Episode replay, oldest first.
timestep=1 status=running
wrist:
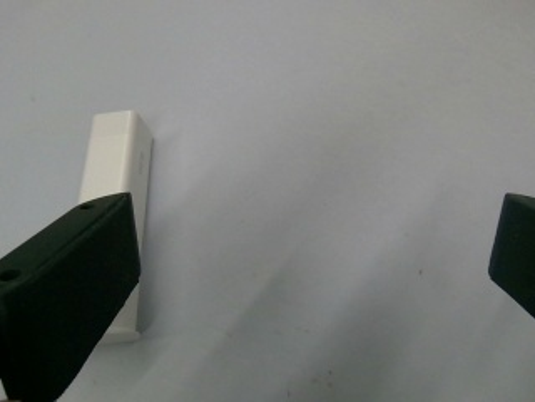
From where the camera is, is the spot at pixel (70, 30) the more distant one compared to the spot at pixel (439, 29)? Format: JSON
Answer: {"value": true}
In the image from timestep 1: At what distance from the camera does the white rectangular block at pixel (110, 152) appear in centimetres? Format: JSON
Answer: {"value_cm": 14.8}
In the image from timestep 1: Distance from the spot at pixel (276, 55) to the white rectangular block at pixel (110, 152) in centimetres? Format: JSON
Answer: {"value_cm": 9.4}
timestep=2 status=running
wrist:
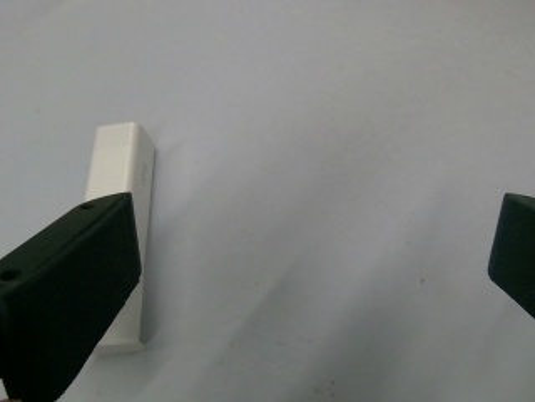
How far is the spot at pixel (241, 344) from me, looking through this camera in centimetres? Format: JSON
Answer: {"value_cm": 13.5}
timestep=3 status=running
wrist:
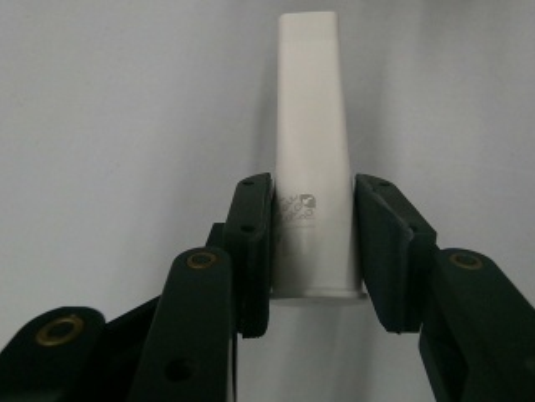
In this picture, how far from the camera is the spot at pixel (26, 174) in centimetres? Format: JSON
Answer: {"value_cm": 17.1}
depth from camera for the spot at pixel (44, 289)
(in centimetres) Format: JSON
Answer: {"value_cm": 15.5}
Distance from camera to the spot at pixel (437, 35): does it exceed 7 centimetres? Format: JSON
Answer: {"value": true}
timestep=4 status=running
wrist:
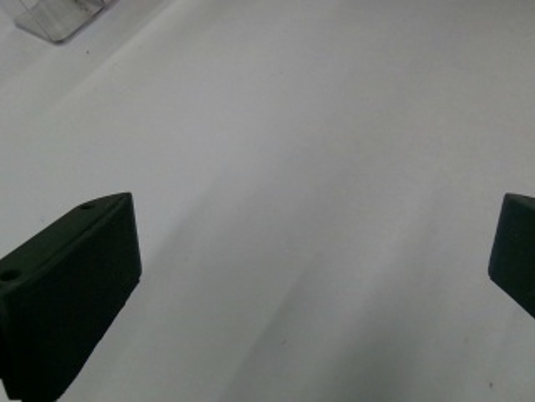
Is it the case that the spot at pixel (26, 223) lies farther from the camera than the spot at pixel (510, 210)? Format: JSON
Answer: {"value": true}
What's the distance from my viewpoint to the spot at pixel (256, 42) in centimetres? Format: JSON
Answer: {"value_cm": 22.2}
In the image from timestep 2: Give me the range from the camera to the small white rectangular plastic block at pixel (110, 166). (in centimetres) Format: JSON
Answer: {"value_cm": 15.0}
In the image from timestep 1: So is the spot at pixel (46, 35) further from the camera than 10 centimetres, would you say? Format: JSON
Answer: {"value": true}
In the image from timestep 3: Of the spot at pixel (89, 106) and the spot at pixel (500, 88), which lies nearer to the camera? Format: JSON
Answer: {"value": "spot at pixel (500, 88)"}
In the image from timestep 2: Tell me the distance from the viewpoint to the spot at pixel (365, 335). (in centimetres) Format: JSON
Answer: {"value_cm": 12.9}
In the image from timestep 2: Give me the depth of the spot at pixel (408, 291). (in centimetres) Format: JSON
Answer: {"value_cm": 13.3}
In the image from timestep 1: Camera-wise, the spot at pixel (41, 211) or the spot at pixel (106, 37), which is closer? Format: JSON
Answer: {"value": "spot at pixel (41, 211)"}
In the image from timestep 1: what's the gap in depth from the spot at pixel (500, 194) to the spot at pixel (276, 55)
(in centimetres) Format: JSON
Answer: {"value_cm": 4.4}
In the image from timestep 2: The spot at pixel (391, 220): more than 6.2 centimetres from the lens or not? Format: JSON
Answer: {"value": true}
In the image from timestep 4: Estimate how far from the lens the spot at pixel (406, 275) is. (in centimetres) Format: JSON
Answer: {"value_cm": 14.2}
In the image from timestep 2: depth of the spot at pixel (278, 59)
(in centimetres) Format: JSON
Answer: {"value_cm": 18.8}
